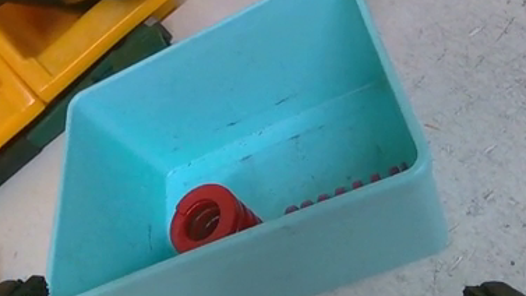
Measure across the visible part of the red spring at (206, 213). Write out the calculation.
Real span ≈ 2.9 cm
Edges: (170, 227), (239, 201)
Apparent span = √((239 - 170)² + (227 - 201)²) = 74 px
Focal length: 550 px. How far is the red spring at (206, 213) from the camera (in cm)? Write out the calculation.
Depth = focal length · real span / apparent span = 550 · 2.9 / 74 = 21.6 cm
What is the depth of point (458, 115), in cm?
23.8
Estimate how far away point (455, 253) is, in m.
0.206
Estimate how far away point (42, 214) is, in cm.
33.6
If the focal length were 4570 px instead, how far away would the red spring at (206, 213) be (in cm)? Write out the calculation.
Depth = focal length · real span / apparent span = 4570 · 2.9 / 74 = 179.1 cm
